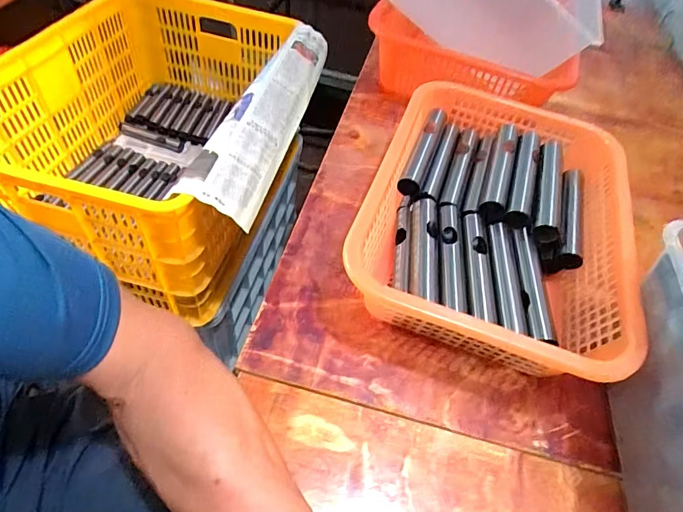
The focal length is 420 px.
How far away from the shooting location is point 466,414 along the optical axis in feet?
1.23

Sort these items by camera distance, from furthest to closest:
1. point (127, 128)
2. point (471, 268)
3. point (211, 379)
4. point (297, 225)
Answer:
point (127, 128) → point (297, 225) → point (471, 268) → point (211, 379)

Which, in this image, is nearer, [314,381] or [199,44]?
[314,381]

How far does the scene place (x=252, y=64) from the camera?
101.2 cm

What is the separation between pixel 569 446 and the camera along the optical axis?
1.208 feet

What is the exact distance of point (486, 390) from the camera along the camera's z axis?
39.1cm

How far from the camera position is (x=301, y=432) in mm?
350

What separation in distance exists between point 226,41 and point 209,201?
1.865ft

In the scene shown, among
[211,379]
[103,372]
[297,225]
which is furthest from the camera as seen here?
[297,225]

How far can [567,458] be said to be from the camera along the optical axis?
0.36 meters

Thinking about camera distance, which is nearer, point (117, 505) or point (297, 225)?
point (117, 505)

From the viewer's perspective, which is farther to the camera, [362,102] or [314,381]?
[362,102]

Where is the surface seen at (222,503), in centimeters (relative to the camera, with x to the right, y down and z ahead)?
(-7.5, 15.6, 26.4)

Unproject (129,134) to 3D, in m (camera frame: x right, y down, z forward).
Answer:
(-0.485, -0.279, 0.962)

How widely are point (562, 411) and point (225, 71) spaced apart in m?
1.06

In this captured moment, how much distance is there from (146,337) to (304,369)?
0.464 feet

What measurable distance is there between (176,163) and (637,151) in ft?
2.82

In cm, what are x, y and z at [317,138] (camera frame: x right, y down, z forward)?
(-9.5, -46.6, 166.1)

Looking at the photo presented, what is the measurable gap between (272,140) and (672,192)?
58.4 centimetres

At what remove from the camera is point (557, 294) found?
17.85 inches

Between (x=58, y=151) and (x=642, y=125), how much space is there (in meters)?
1.06

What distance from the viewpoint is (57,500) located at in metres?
0.36

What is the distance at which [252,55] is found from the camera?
990mm
